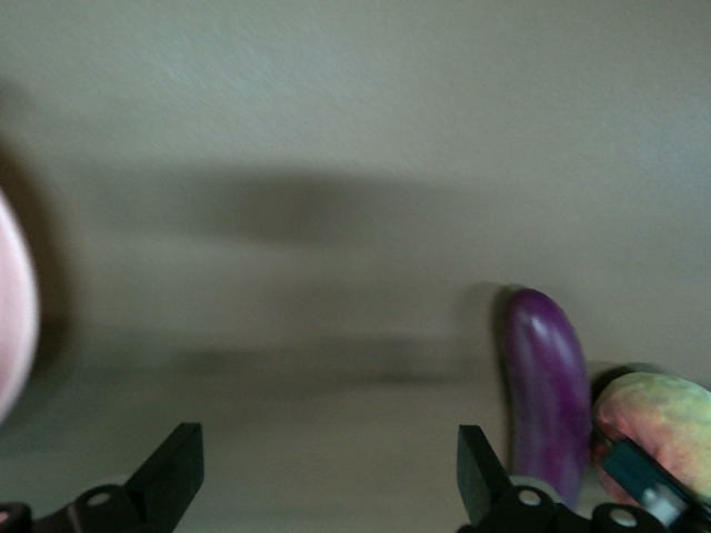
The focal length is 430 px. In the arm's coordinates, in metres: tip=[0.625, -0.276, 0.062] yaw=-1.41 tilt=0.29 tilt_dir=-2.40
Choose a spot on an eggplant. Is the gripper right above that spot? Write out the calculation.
Eggplant: at (549, 383)
Spot straight below the gripper: (318, 349)
Offset right in the picture ≈ 0.113 m
Offset up in the picture ≈ -0.012 m
Picture right, in the arm's axes = (cos(yaw), sin(yaw)) = (cos(-1.41), sin(-1.41)) = (0.160, -0.987)
Picture up, in the arm's axes = (-sin(yaw), cos(yaw)) = (0.987, 0.160)
Move = offset right × picture right + offset up × picture up = 0.113 × (0.160, -0.987) + (-0.012) × (0.987, 0.160) = (0.006, -0.113) m
Target = tip + move = (0.625, -0.276) + (0.006, -0.113) = (0.631, -0.389) m
Length of the move = √(0.006² + (-0.113)²) = 0.113 m
Lined up (within 0.02 m)? 0.113 ≥ 0.02, so no
